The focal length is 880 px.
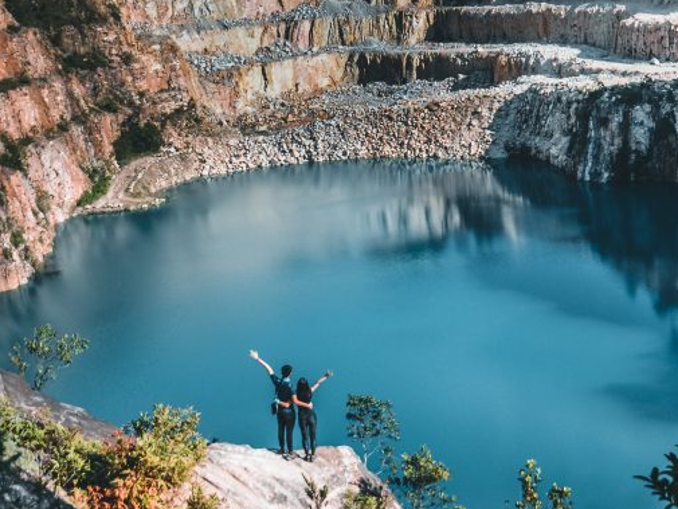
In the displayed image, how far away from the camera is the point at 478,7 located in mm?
51379

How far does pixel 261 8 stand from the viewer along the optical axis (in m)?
51.1

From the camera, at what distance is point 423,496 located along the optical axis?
15.2 meters

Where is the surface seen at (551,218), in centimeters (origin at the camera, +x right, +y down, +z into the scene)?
(864, -148, 3491)

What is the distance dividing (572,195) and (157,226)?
57.6 feet

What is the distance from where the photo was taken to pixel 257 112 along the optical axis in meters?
47.2

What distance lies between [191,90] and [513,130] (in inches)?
650

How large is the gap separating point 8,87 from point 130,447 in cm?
2643

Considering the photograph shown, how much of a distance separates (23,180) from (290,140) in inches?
631

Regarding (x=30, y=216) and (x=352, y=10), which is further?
(x=352, y=10)

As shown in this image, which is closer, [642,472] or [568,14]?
[642,472]

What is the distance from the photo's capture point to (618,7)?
44828mm

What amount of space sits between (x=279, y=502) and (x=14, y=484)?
5.50 metres

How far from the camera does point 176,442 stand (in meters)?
12.4

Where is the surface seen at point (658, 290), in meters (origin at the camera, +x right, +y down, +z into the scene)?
(10.16, 1.17, 26.95)

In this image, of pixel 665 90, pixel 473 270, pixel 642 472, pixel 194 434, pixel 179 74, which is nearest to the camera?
pixel 194 434

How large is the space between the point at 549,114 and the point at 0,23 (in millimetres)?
24228

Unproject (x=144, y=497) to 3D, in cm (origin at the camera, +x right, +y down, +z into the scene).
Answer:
(-231, 291, 1107)

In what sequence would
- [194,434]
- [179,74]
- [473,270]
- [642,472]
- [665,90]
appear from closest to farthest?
[194,434] < [642,472] < [473,270] < [665,90] < [179,74]

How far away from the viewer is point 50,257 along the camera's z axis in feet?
106

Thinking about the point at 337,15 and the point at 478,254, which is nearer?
the point at 478,254

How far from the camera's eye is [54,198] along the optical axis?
3568 cm

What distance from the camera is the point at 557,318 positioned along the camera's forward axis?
2540 cm
